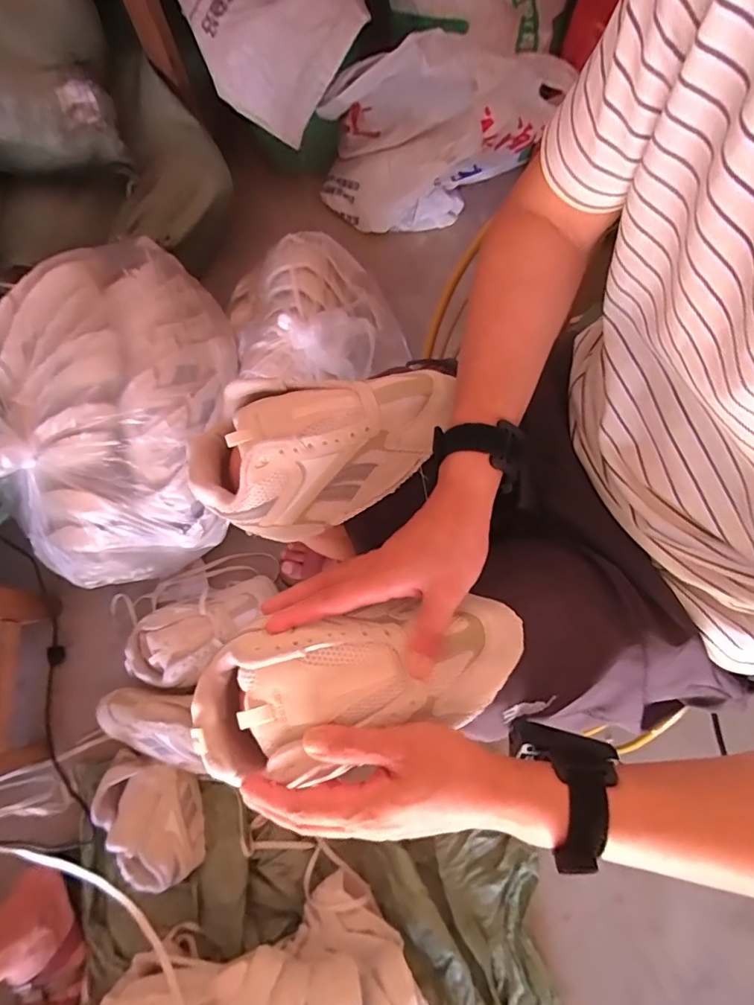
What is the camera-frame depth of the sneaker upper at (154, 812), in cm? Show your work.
Opposite edges: (145, 757), (145, 893)
Physical size across the line of sight ~ 20.4 cm
Size in the image = 893 - 757 = 136 px
Focal length ~ 510 px
Depth = focal length * physical size / size in the image = 510 * 20.4 / 136 = 76.5 cm
